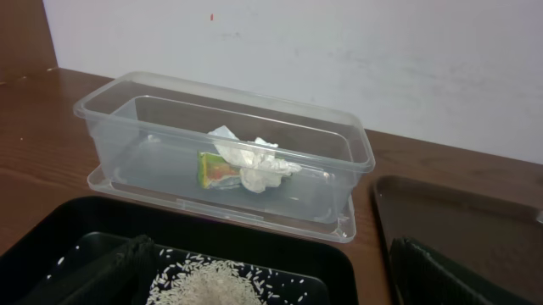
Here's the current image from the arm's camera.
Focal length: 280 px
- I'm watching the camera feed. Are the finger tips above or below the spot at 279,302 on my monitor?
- Above
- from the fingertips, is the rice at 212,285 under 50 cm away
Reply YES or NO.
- YES
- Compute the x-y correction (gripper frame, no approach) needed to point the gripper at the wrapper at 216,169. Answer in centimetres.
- Left 6.3 cm and down 7.9 cm
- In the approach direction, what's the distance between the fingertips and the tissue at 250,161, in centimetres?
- 19.0 cm
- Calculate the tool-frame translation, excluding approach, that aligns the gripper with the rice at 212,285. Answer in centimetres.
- Left 5.5 cm and down 14.5 cm
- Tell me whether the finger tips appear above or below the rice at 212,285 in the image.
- Above
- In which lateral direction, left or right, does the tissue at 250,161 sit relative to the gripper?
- Left
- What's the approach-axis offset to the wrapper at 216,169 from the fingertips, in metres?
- 0.196 m
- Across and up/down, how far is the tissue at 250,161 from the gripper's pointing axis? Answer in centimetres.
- Left 2.4 cm and down 6.6 cm
